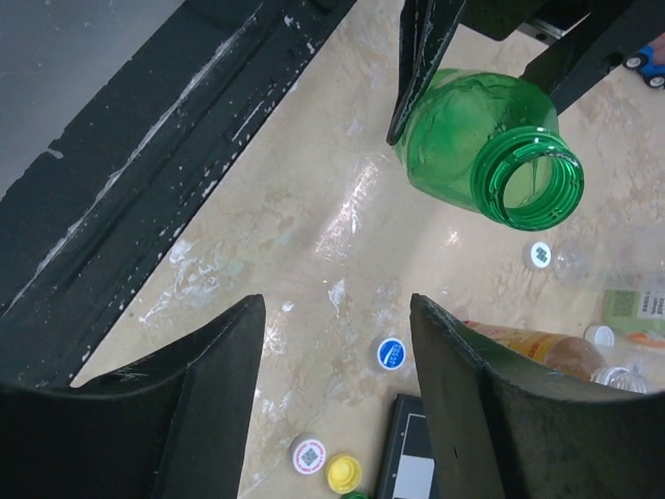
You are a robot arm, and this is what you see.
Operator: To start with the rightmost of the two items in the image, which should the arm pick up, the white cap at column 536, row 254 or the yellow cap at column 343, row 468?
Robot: the white cap
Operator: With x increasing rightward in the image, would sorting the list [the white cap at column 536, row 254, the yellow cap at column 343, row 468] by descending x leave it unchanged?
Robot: yes
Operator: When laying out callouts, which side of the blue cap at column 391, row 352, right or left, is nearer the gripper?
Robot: left
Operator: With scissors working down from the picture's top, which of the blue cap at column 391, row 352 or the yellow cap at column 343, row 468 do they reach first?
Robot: the blue cap
